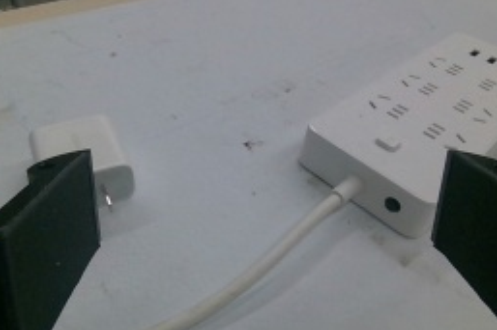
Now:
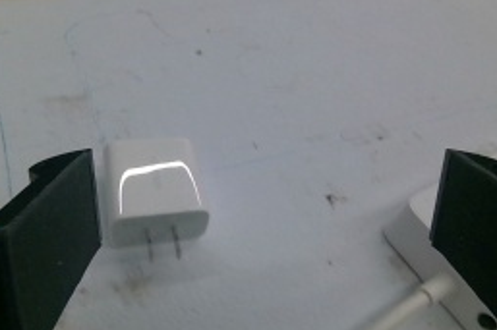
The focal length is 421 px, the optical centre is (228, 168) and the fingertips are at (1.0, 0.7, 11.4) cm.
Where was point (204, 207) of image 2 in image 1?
[125, 163]
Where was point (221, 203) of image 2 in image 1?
[148, 167]
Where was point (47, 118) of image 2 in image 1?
out of view
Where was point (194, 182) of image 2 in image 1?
[113, 144]
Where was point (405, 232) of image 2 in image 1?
[314, 153]
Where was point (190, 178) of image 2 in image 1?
[109, 142]
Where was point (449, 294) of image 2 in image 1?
[358, 191]
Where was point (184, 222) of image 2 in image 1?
[111, 181]
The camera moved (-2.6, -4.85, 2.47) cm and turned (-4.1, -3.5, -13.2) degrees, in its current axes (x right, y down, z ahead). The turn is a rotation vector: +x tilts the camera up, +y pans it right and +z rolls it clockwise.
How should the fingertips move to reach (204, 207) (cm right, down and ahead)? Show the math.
In image 1: (125, 163)
Lens distortion: small
Corrected for the turn = (125, 163) rotated by (4.1, 3.5, 13.2) degrees = (158, 113)
Parallax in y = 113 - 207 = -94 px
Pixels from centre = 113 - 168 = -55 px
Depth = (focal length * move down - pixels from centre * move ahead) / parallax = (421 * (-4.85) - (-55) * 2.47) / (-94) = (-2041.85 - (-135.85)) / (-94) = -1906 / (-94) = 20.3 cm
Right of the camera = (x - centre x) * depth / focal length = (204 - 228) * 20.3 / 421 = -1.2 cm
Down from the camera = (y - centre y) * depth / focal length = (207 - 168) * 20.3 / 421 = 1.9 cm
From the fingertips = (right, down, depth) - fingertips = (-1.2, 1.9, 20.3) - (1.0, 0.7, 11.4) = (-2.2, 1.2, 8.9) cm
Between the fingers? no
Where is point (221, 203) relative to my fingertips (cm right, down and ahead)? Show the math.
In image 1: (148, 167)
Lens distortion: small
Corrected for the turn = (148, 167) rotated by (4.1, 3.5, 13.2) degrees = (180, 122)
Parallax in y = 122 - 203 = -81 px
Pixels from centre = 122 - 168 = -46 px
Depth = (focal length * move down - pixels from centre * move ahead) / parallax = (421 * (-4.85) - (-46) * 2.47) / (-81) = (-2041.85 - (-113.62)) / (-81) = -1928.23 / (-81) = 23.8 cm
Right of the camera = (x - centre x) * depth / focal length = (221 - 228) * 23.8 / 421 = -0.4 cm
Down from the camera = (y - centre y) * depth / focal length = (203 - 168) * 23.8 / 421 = 2.0 cm
From the fingertips = (right, down, depth) - fingertips = (-0.4, 2.0, 23.8) - (1.0, 0.7, 11.4) = (-1.4, 1.3, 12.4) cm
Between the fingers? no
